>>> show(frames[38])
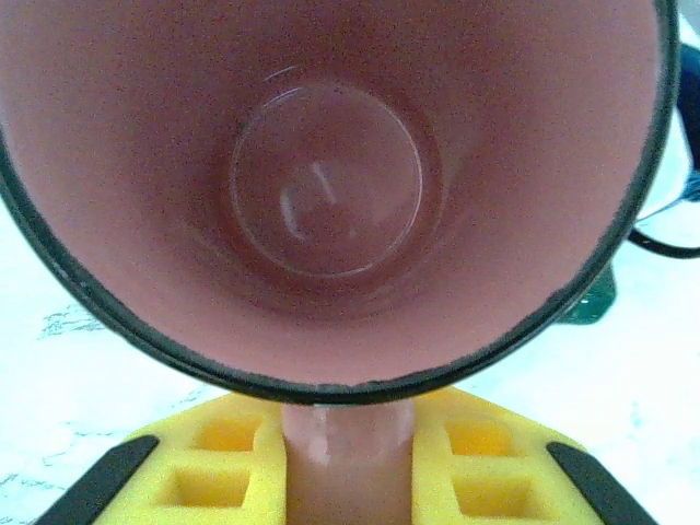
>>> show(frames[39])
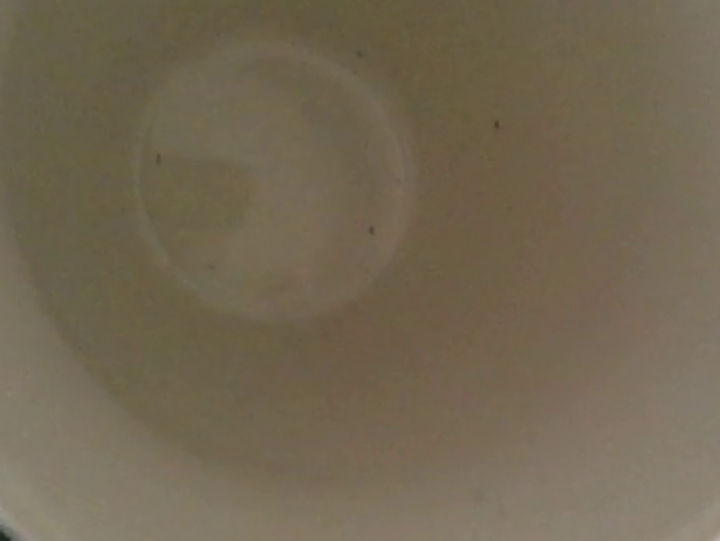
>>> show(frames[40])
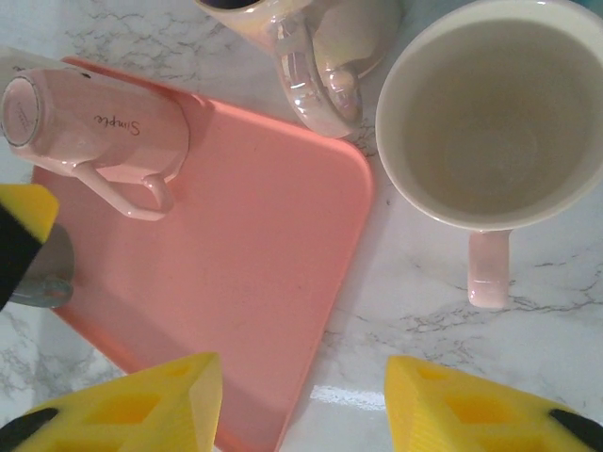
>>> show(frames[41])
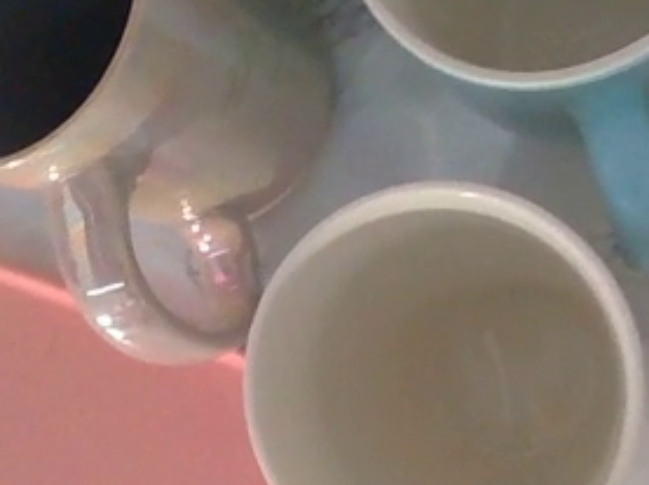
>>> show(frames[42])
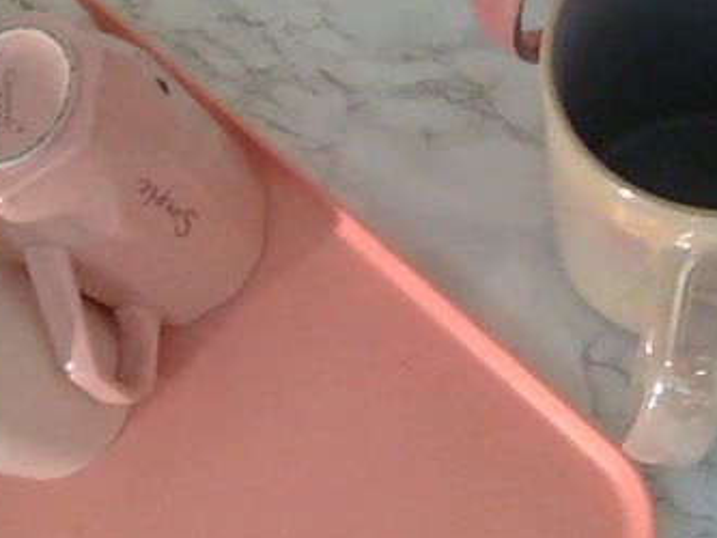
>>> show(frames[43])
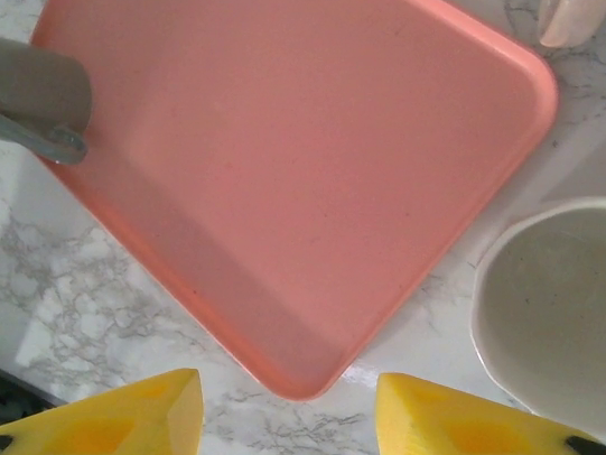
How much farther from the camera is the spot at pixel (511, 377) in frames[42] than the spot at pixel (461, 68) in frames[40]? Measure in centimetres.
13.5 centimeters

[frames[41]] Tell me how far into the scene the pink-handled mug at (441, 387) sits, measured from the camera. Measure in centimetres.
27.4 centimeters

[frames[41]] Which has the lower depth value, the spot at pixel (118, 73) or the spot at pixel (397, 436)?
the spot at pixel (118, 73)

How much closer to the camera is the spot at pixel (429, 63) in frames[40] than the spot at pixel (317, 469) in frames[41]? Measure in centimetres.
4.8 centimeters

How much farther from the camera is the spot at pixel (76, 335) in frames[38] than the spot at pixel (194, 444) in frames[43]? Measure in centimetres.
12.6 centimeters

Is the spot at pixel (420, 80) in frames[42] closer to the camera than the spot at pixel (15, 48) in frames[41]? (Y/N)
N

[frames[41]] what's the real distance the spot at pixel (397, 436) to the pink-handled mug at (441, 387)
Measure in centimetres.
4.0 centimeters

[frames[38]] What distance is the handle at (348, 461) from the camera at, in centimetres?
6.0 centimeters

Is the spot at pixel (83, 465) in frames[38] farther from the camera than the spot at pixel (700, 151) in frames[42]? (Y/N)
N

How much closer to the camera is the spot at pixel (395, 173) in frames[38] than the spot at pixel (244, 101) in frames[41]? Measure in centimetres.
9.8 centimeters

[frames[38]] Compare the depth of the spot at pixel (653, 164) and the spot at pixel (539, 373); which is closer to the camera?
the spot at pixel (653, 164)

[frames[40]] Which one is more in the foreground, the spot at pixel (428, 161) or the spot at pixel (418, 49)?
the spot at pixel (418, 49)

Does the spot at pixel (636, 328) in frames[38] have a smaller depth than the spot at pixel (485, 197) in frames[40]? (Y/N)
N

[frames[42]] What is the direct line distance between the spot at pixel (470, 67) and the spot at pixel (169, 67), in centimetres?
13.0 centimeters

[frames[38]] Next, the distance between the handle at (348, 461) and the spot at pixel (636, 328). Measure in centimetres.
28.7 centimeters

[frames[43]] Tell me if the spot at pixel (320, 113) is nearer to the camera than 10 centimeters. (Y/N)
N

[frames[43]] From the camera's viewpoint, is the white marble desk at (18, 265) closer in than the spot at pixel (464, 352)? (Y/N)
N

